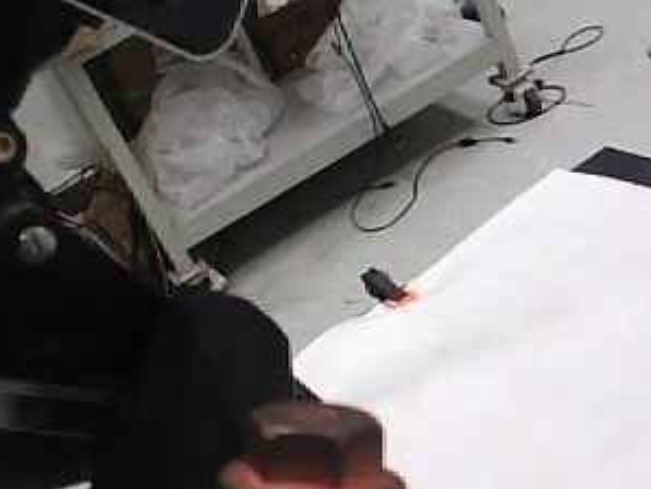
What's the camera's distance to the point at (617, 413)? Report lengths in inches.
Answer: 22.8 inches
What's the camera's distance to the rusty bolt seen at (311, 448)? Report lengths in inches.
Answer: 4.2 inches
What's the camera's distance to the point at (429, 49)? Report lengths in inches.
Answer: 103.3 inches
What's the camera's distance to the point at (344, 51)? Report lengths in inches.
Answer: 103.9 inches
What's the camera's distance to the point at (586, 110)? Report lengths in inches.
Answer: 98.5 inches
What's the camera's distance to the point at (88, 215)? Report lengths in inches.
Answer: 97.6 inches
